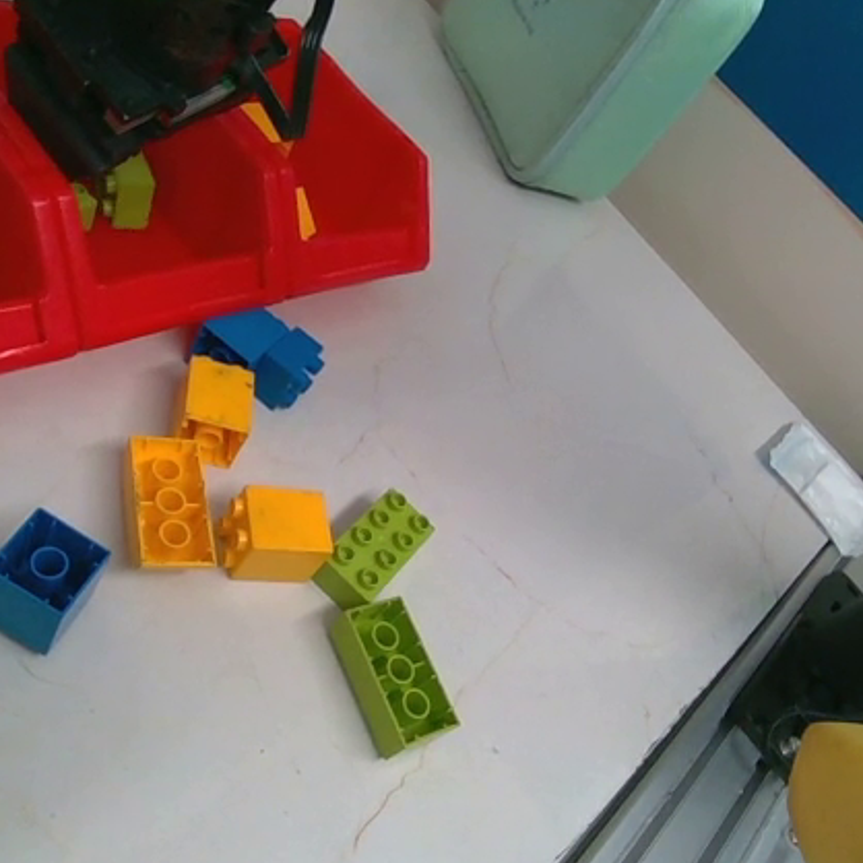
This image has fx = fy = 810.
<question>If the camera swivels sideways, in which direction, left or right, does the blue lego at (x=38, y=581) get centred before it is lost?</question>
<answer>Left.</answer>
<question>Does a tool sliding straight from the blue lego at (x=38, y=581) to the blue square brick at (x=285, y=370) move toward the image's left edge?</question>
<answer>No.</answer>
<question>Moving the blue square brick at (x=285, y=370) away from the photo's centre by pushing: which side is the pusher on, right or left?</question>
<answer>Right.</answer>
